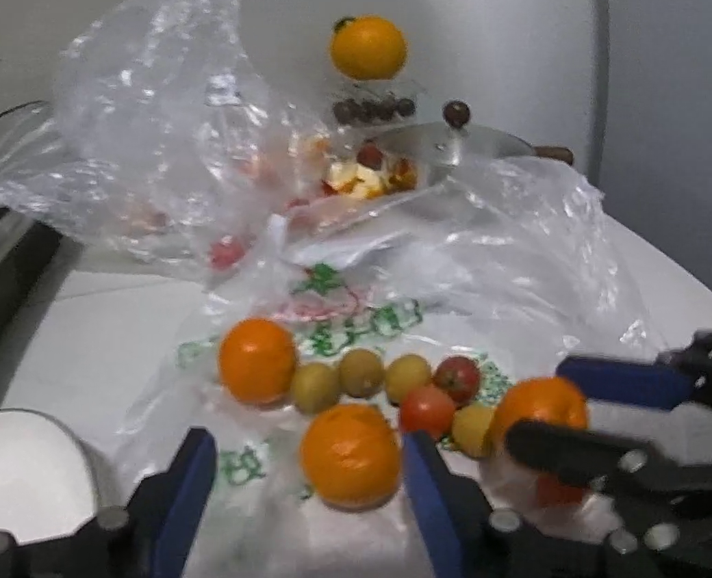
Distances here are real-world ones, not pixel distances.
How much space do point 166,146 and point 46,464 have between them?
24.4 cm

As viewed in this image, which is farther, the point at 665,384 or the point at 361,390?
the point at 361,390

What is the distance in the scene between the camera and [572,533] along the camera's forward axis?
14.6 cm

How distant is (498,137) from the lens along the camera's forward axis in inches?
16.70

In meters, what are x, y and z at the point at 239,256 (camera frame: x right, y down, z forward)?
(-0.091, -0.026, 0.322)

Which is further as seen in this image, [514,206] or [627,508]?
[514,206]

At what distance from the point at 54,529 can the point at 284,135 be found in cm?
33.7

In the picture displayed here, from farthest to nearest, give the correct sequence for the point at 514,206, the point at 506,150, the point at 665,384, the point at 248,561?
1. the point at 506,150
2. the point at 514,206
3. the point at 248,561
4. the point at 665,384

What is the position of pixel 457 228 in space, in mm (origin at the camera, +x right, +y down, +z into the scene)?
(63, -38, 254)

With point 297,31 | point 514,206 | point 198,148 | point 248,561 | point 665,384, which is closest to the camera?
point 665,384

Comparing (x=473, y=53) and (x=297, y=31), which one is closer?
(x=297, y=31)

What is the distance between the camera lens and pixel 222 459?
18.6cm

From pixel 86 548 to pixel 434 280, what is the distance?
0.250 meters

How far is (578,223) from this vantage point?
23.1cm

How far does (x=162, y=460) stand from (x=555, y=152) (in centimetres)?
46.9

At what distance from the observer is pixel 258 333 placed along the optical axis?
208mm

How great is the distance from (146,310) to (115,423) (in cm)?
11.7

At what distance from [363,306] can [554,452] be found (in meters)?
0.165

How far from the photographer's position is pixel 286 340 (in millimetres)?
214

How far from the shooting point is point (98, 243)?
0.330 metres

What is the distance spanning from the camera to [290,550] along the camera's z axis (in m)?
0.148

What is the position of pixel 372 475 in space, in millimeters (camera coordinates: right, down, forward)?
(8, 71, 151)

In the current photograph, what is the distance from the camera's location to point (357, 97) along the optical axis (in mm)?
512
